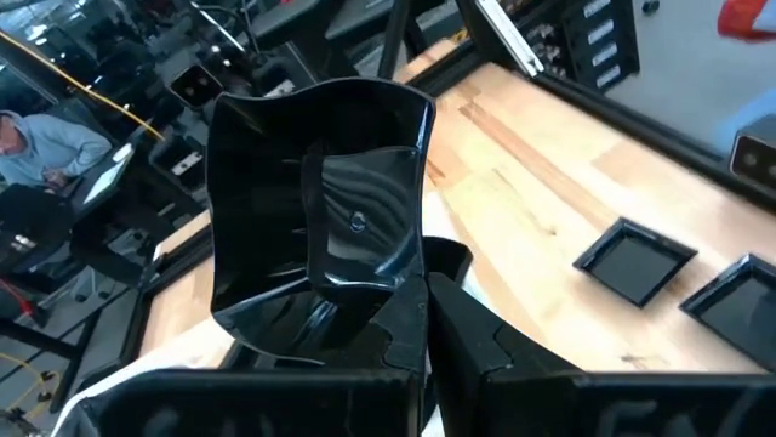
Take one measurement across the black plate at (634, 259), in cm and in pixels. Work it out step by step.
True size ≈ 6.2 cm
Edges: (607, 230), (662, 285)
Size in the image = √((662 − 607)² + (285 − 230)²) = 78 px
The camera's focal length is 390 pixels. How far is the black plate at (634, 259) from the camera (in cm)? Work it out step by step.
Depth = focal length × true size / size in the image = 390 × 6.2 / 78 = 31.0 cm
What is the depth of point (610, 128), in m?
0.42
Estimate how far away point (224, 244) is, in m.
0.14
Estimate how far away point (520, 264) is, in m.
0.37
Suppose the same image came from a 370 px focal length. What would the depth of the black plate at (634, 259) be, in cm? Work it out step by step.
Depth = focal length × true size / size in the image = 370 × 6.2 / 78 = 29.4 cm
